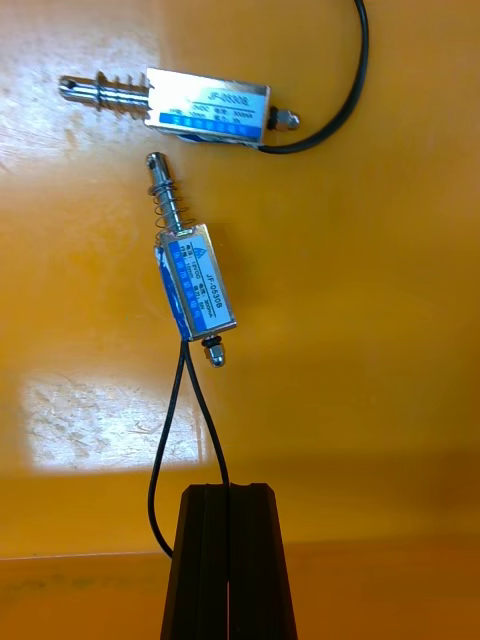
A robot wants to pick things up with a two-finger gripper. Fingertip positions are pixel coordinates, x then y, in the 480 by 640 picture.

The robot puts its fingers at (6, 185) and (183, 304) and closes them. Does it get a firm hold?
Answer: No

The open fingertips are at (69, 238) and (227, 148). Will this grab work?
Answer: No

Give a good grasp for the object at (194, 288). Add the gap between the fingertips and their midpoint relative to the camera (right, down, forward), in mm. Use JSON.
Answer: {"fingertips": [[136, 290], [257, 254]], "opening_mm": 40, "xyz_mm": [-11, -12, 123]}

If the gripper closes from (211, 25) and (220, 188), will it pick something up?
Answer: Yes

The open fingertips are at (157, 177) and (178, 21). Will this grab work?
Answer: Yes

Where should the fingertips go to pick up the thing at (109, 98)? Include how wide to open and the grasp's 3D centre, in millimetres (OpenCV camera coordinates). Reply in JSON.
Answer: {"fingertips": [[164, 180], [168, 28]], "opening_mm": 37, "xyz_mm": [-17, -54, 106]}

